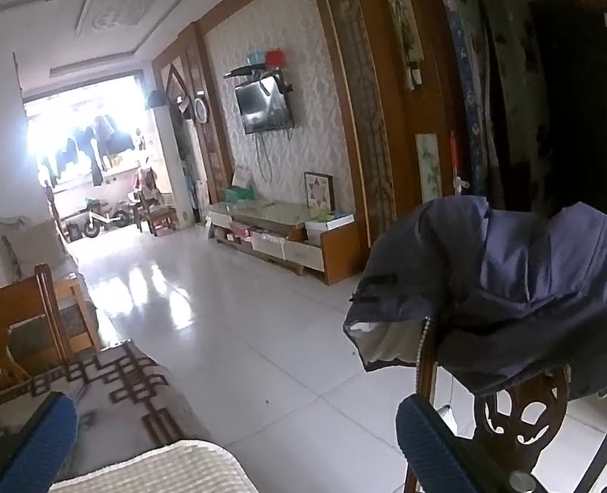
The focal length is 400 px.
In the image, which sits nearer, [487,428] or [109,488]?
[109,488]

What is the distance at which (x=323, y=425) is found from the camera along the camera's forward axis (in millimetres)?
1464

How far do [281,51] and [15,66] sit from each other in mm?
2342

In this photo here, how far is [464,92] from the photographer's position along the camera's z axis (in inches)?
79.98

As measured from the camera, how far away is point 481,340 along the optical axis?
1.672 feet

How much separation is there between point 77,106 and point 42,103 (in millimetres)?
492

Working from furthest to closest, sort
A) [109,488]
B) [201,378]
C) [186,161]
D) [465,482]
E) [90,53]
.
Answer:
[186,161]
[90,53]
[201,378]
[109,488]
[465,482]

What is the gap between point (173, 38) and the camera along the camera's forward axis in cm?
410.5

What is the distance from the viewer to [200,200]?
15.961ft

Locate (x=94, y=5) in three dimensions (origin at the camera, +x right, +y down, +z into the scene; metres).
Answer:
(-1.572, -2.041, 2.486)

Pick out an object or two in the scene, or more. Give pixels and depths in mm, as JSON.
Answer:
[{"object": "purple jacket", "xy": [544, 291], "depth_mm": 436}]

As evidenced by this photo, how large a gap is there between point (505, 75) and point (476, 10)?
54.7 cm

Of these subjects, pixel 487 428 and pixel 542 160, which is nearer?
pixel 487 428

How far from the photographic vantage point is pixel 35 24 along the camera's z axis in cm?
233.2

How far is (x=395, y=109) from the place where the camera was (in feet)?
7.303

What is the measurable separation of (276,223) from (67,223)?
3.290 m

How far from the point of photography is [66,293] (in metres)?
1.850

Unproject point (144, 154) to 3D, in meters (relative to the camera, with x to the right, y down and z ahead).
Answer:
(-2.156, -1.328, 5.121)
